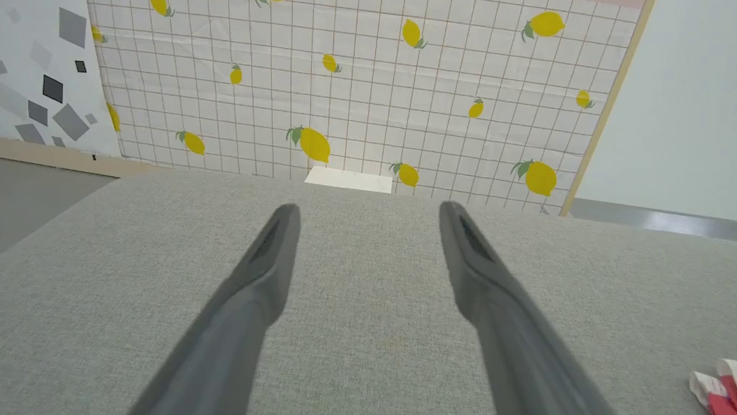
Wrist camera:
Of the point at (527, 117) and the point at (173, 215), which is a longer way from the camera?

the point at (527, 117)

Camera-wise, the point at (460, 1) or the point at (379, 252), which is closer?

the point at (379, 252)

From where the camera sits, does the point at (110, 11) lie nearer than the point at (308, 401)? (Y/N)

N

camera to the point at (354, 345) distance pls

235 millimeters

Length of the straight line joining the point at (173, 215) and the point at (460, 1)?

695 millimeters

